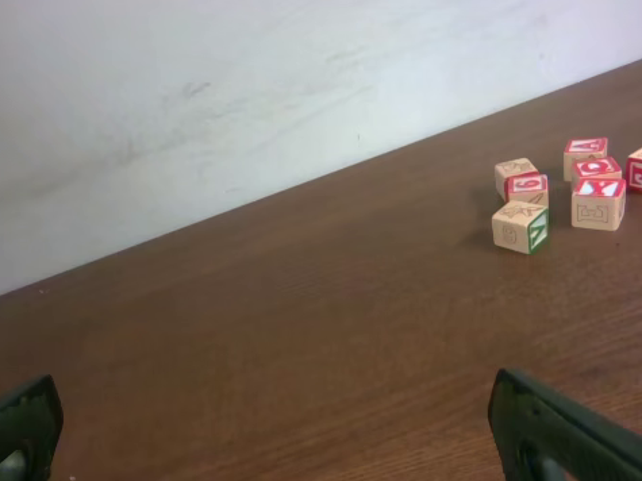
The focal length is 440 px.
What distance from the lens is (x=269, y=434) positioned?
0.971ft

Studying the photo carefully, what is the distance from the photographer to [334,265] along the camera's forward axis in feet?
1.45

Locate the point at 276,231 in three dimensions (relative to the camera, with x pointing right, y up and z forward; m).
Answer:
(-0.056, 0.011, 0.535)

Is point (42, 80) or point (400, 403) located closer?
point (400, 403)

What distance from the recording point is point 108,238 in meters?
0.63

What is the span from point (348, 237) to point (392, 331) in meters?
0.15

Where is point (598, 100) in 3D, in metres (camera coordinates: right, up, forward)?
(0.349, 0.177, 0.587)

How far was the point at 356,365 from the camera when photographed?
1.072ft

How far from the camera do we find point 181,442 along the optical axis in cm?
30.9

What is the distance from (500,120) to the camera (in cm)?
61.7

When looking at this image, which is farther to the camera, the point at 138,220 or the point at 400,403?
the point at 138,220

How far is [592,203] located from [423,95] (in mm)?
314

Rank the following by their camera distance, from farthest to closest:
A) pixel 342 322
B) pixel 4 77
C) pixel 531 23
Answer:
pixel 531 23, pixel 4 77, pixel 342 322

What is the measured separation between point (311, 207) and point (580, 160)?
28.7 cm

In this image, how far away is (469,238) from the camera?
0.42 meters

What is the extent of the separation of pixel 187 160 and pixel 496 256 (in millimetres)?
414

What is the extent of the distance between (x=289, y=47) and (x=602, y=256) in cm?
41.3

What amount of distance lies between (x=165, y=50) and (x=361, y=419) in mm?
479

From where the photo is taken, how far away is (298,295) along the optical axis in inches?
16.39

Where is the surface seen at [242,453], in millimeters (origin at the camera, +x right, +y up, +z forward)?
(-53, -143, 289)

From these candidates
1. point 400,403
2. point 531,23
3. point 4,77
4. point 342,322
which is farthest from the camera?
point 531,23

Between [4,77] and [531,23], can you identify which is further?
[531,23]

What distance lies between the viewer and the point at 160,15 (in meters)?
0.51
